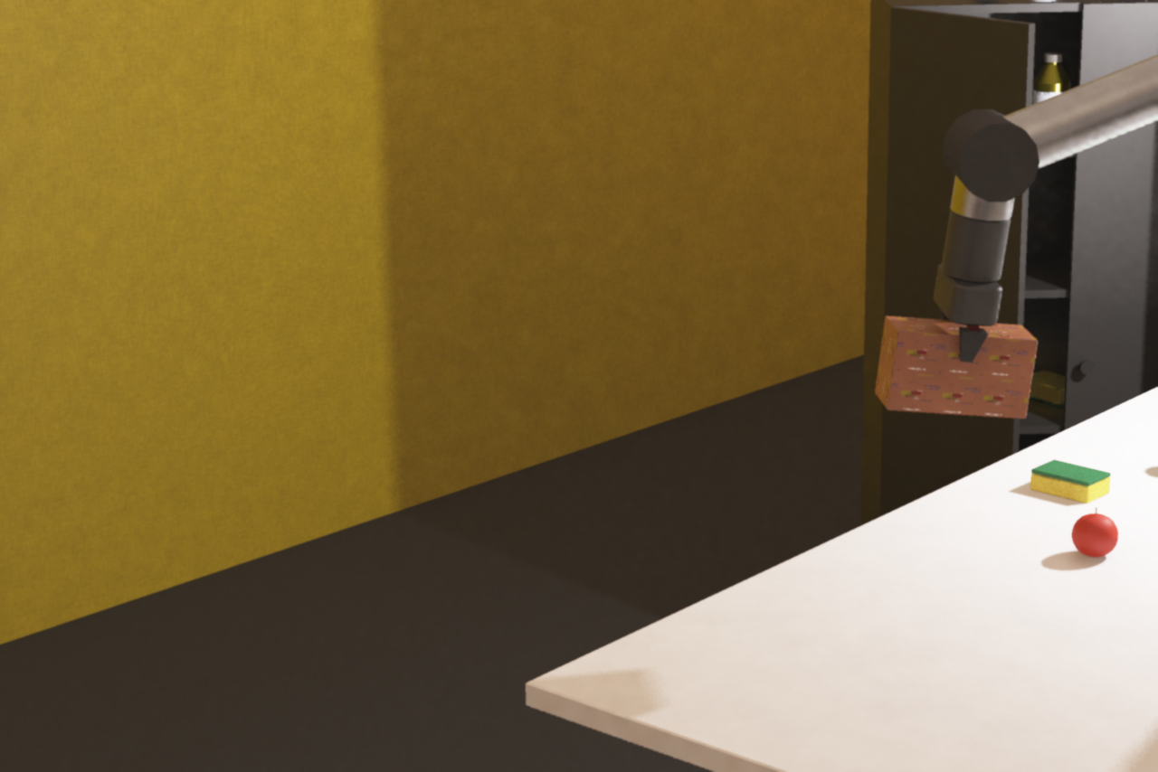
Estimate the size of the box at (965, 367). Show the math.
True span ~ 18.3 cm
Edges: (879, 362), (1032, 372)
Span in the image = sqrt((1032 - 879)**2 + (372 - 362)**2) = 153 px
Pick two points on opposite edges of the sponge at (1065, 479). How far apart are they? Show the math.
True span ~ 10.9 cm
Edges: (1032, 472), (1109, 490)
Span in the image = sqrt((1109 - 1032)**2 + (490 - 472)**2) = 79 px
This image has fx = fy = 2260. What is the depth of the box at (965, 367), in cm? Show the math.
Depth = focal length * true span / span in the image = 2260 * 18.3 / 153 = 270.3 cm
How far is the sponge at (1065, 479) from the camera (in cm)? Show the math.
Depth = focal length * true span / span in the image = 2260 * 10.9 / 79 = 311.8 cm
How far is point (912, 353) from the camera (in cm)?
270.7
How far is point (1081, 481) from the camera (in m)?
3.133
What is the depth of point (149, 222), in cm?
469.6
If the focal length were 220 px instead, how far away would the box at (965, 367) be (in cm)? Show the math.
Depth = focal length * true span / span in the image = 220 * 18.3 / 153 = 26.3 cm
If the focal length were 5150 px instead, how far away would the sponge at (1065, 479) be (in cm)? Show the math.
Depth = focal length * true span / span in the image = 5150 * 10.9 / 79 = 710.6 cm
